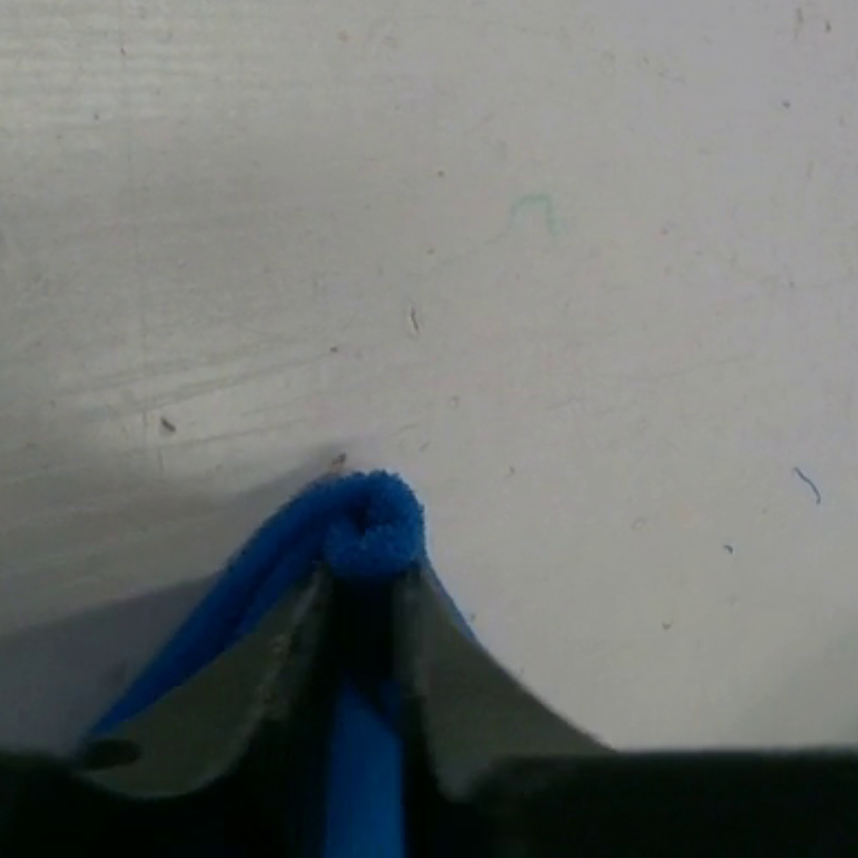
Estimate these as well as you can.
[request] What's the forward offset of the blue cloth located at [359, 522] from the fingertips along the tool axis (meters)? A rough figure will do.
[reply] 0.01
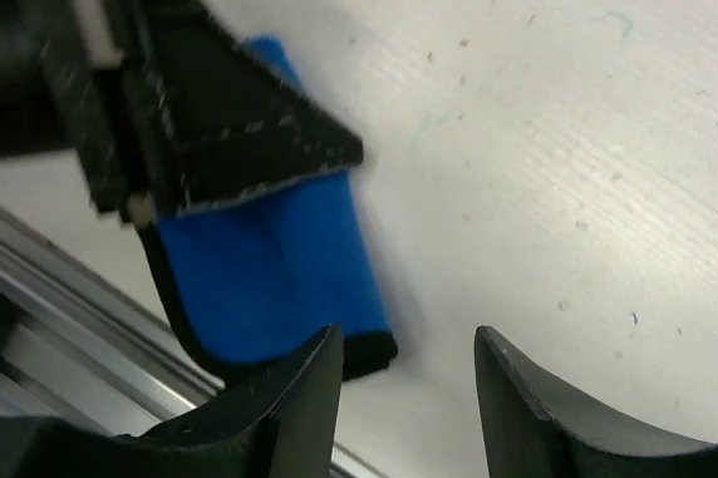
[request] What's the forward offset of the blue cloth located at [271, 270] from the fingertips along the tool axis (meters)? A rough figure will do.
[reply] 0.05
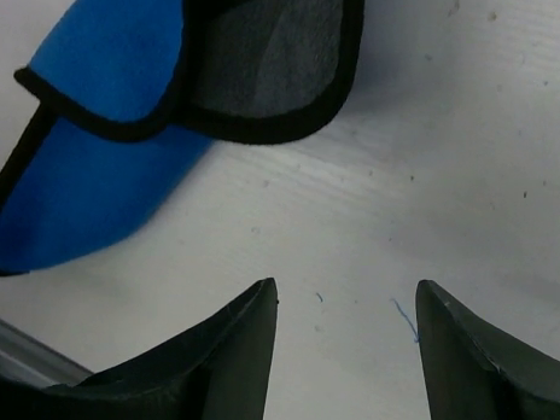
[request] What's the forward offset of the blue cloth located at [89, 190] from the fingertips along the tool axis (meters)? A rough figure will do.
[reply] 0.09
